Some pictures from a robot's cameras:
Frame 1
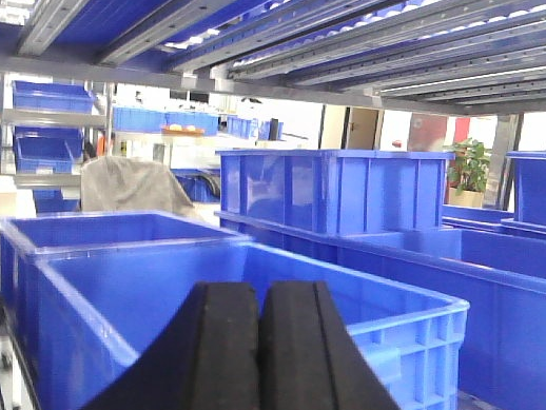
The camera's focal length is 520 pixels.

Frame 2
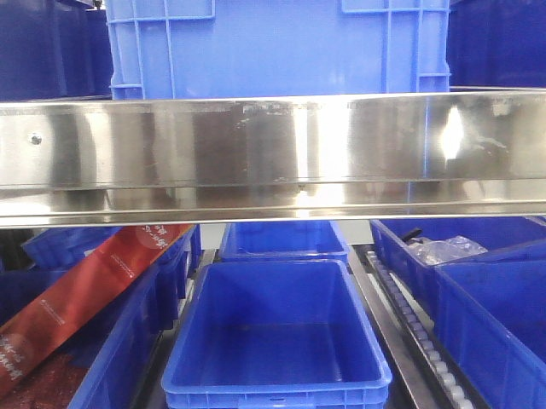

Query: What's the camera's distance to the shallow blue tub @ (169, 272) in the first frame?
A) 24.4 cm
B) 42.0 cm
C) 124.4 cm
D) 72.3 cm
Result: D
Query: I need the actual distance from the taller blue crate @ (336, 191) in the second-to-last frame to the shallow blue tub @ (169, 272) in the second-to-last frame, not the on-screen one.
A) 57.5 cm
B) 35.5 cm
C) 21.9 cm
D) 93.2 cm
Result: B
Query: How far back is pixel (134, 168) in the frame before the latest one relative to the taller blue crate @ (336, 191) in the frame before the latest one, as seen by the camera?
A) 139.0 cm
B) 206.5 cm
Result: A
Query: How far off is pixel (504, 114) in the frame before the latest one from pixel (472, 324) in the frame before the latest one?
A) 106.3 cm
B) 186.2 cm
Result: A
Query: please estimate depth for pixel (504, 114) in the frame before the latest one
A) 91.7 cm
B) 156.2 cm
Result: B
